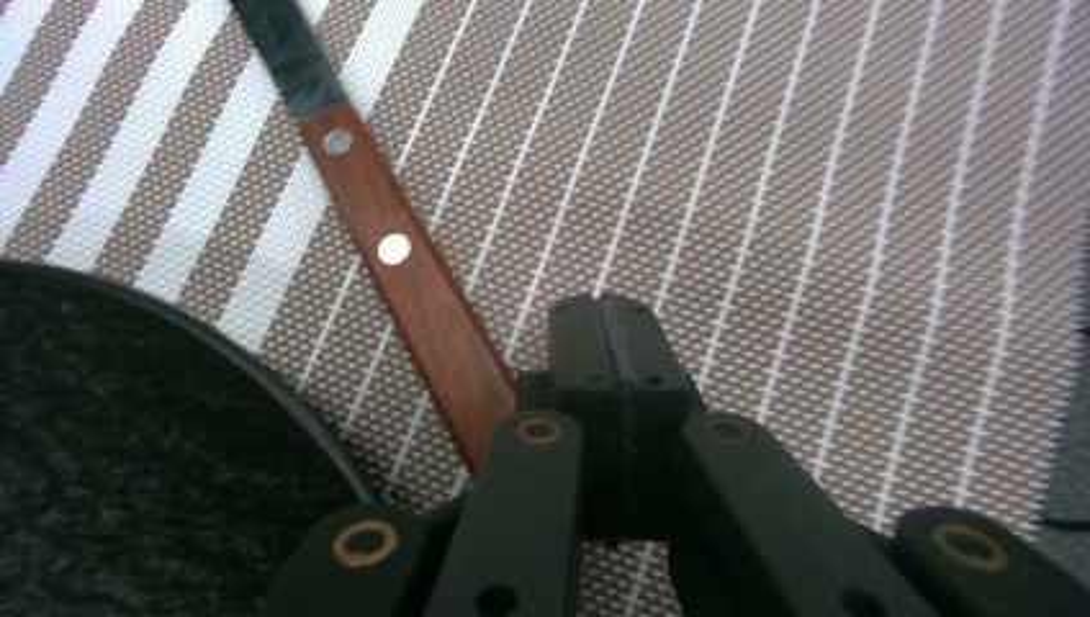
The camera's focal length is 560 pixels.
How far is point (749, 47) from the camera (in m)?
0.130
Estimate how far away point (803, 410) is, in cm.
11.1
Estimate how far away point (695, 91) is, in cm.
12.8
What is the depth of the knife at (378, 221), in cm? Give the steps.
Physical size: about 1.3 cm
Edges: (352, 235), (410, 206)
Size in pixels = sqrt((410 - 352)^2 + (235 - 206)^2) = 65 px
Depth = focal length * physical size / size in pixels = 560 * 1.3 / 65 = 11.2 cm
